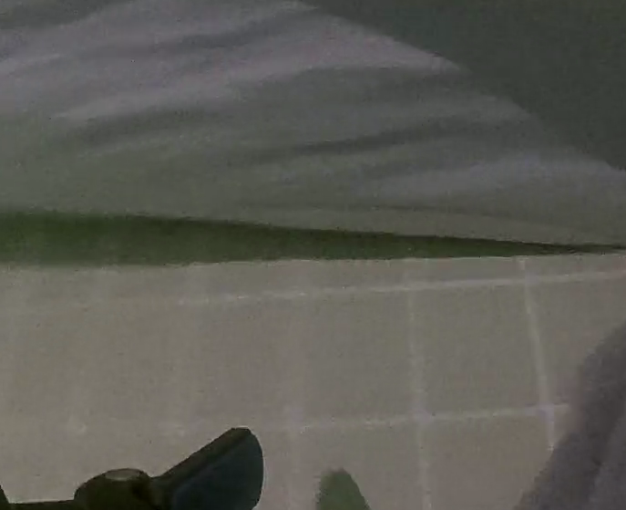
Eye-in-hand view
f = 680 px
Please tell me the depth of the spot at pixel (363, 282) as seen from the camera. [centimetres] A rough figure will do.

23 cm

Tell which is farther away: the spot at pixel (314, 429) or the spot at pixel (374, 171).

the spot at pixel (314, 429)

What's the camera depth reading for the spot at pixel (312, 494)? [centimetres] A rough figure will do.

19 cm

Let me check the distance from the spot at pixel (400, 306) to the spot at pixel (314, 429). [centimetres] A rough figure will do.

5 cm

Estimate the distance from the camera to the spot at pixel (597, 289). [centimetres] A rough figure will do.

21 cm

